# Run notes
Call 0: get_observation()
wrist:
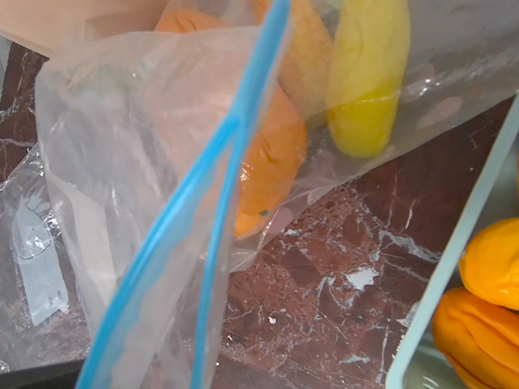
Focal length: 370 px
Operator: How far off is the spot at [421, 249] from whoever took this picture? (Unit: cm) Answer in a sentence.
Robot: The estimated depth of the spot at [421, 249] from the camera is 29 cm.
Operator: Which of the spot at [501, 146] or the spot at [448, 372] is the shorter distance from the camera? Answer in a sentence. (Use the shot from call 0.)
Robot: Between the spot at [501, 146] and the spot at [448, 372], the lens is nearest to the spot at [501, 146].
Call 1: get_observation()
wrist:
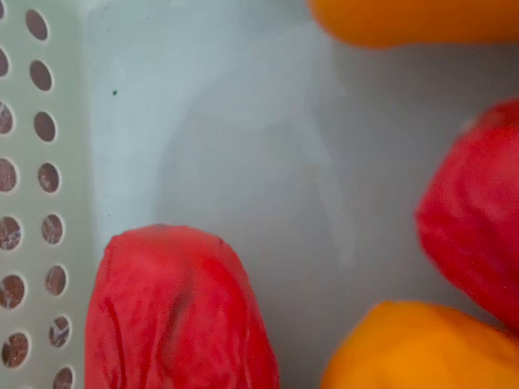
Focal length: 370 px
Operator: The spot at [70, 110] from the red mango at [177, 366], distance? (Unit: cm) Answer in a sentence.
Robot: The distance separating the spot at [70, 110] and the red mango at [177, 366] is roughly 9 cm.
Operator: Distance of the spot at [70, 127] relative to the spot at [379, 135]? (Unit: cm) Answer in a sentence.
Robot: A straight line from the spot at [379, 135] to the spot at [70, 127] would be 9 cm long.
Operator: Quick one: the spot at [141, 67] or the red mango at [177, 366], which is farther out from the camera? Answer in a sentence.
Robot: Of the red mango at [177, 366] and the spot at [141, 67], the more distant from the viewpoint is the spot at [141, 67].
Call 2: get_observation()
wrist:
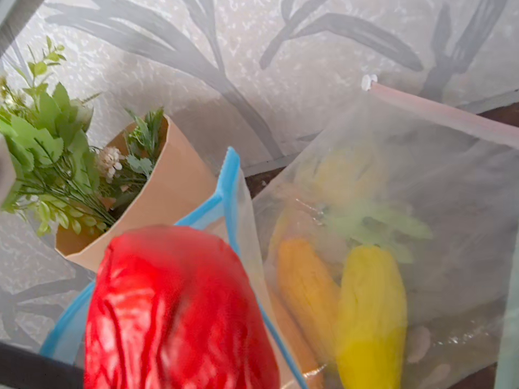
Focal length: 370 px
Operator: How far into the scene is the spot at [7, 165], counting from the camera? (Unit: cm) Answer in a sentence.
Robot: From the viewpoint of this photo, the spot at [7, 165] is 13 cm away.
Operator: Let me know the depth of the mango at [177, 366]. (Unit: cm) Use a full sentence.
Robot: The distance between the camera and the mango at [177, 366] comes out to 7 cm.
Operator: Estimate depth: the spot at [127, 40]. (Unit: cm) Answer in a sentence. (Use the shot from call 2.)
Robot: Measured from the camera, the spot at [127, 40] is 48 cm away.
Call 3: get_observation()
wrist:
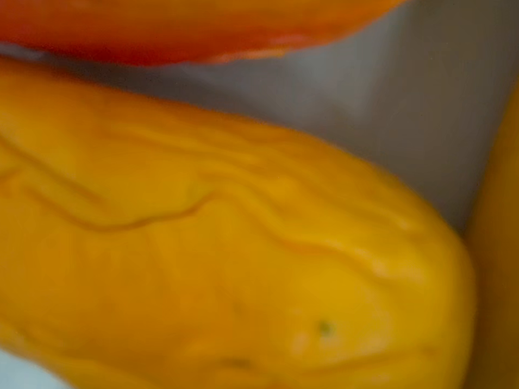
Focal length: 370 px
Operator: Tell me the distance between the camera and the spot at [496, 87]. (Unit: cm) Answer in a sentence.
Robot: From where the picture was taken, the spot at [496, 87] is about 7 cm away.
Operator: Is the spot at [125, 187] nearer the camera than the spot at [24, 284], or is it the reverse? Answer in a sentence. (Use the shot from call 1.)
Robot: Weighing the spot at [125, 187] against the spot at [24, 284] for camera distance, the nearer is the spot at [24, 284].
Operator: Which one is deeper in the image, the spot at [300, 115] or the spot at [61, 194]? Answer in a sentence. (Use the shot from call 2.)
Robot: As for the spot at [61, 194] and the spot at [300, 115], the farther away is the spot at [300, 115].
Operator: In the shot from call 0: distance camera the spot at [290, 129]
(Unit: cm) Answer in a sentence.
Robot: The estimated depth of the spot at [290, 129] from the camera is 24 cm.
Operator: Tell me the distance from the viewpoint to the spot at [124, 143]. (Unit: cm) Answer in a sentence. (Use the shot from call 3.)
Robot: The distance from the camera to the spot at [124, 143] is 5 cm.
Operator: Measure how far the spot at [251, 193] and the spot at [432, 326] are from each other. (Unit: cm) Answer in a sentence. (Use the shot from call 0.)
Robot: Going straight from the spot at [251, 193] to the spot at [432, 326] covers 14 cm.
